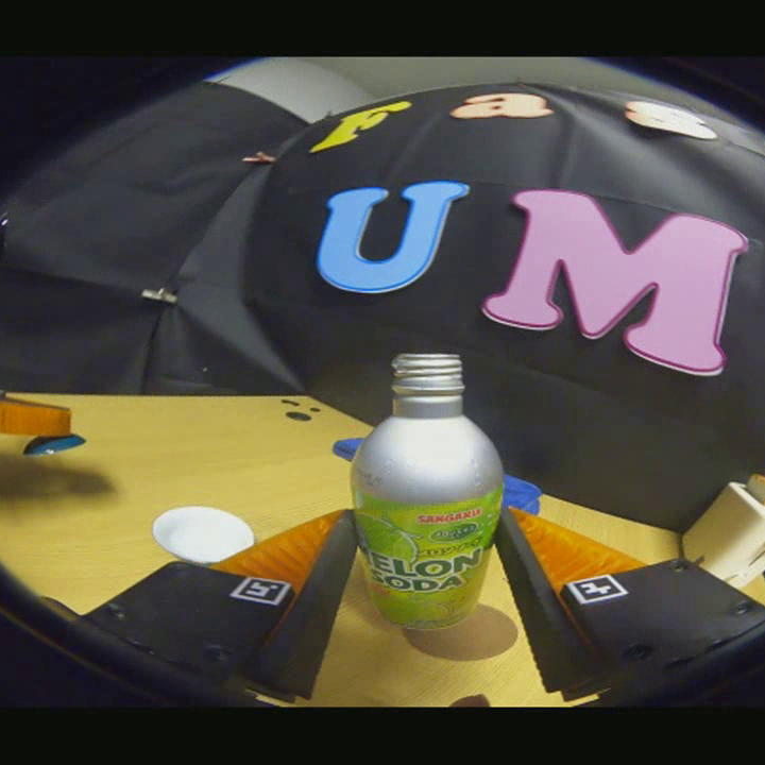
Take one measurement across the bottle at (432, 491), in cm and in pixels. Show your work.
Real span ~ 5.9 cm
Edge pixels: (352, 491), (502, 491)
Span in the image = 502 - 352 = 150 px
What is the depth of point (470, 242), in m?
0.479
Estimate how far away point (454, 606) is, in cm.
12.7
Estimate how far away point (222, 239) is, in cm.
52.1
